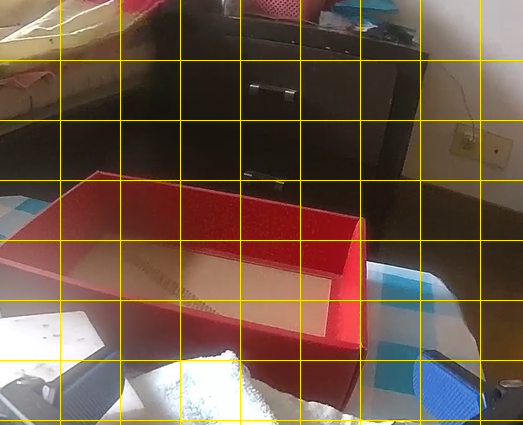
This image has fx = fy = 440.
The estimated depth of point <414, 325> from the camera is thirty-eight centimetres.
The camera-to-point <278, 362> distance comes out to twenty-seven centimetres.
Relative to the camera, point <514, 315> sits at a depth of eighty-six centimetres.
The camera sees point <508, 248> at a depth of one hundred fourteen centimetres.
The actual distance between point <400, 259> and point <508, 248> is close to forty centimetres.
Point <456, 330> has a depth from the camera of thirty-eight centimetres.
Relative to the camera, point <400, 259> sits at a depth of one hundred two centimetres.
